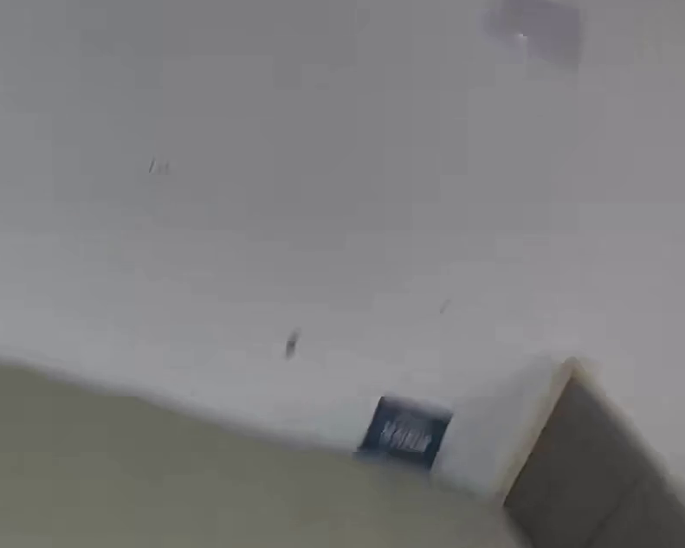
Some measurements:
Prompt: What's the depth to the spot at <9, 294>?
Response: Looks like 36.4 inches.

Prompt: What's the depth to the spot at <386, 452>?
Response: Looks like 42.3 inches.

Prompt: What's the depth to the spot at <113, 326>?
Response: Looks like 38.0 inches.

